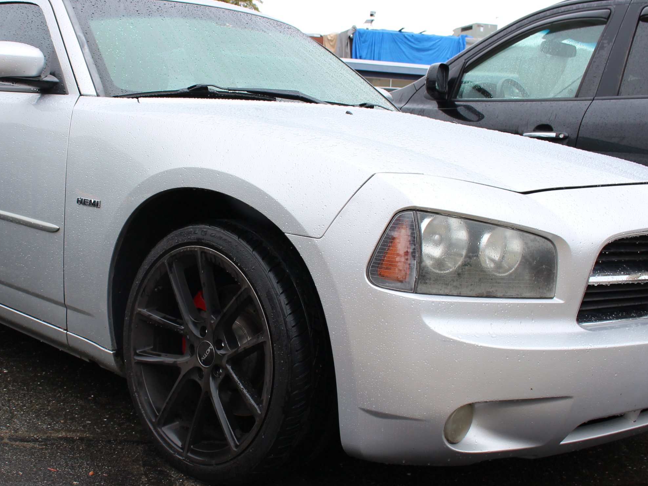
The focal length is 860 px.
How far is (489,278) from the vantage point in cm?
211

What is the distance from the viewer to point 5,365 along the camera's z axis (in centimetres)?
342

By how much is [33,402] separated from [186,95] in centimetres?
125

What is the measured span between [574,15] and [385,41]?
19.4 metres

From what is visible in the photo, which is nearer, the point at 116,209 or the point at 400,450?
the point at 400,450

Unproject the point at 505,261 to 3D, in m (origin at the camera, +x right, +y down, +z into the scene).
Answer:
(0.43, 0.04, 2.12)

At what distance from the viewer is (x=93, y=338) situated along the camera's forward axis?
9.08 ft

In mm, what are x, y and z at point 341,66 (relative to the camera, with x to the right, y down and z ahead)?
(73, -792, 3894)

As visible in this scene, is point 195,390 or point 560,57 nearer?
point 195,390

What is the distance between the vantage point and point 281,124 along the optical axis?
249 centimetres

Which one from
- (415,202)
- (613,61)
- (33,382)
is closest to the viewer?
(415,202)

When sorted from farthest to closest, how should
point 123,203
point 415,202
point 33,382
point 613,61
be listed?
point 613,61
point 33,382
point 123,203
point 415,202

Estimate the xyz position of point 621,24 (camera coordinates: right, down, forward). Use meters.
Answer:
(1.43, -1.06, 4.36)

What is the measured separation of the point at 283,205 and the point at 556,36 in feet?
9.68

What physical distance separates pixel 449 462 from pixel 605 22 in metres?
2.97

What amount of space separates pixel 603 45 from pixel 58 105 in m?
2.77

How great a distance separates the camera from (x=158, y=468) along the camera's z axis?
257 cm

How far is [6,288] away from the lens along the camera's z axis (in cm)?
303

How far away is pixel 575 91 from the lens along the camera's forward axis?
14.5 ft

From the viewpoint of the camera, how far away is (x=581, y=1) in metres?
4.60

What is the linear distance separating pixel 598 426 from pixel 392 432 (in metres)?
0.58

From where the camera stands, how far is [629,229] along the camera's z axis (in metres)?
2.30

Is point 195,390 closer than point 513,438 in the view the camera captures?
No
